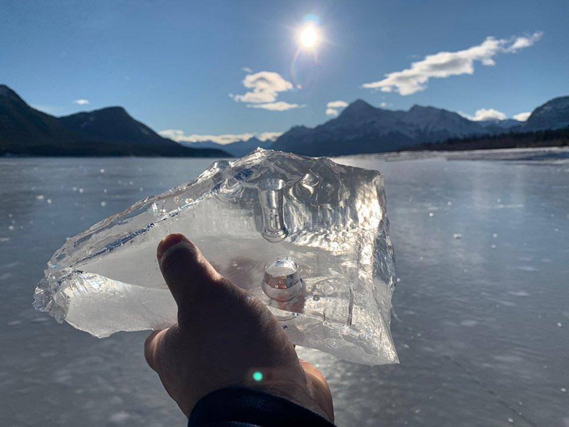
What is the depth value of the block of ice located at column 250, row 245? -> That's 36.6 cm.
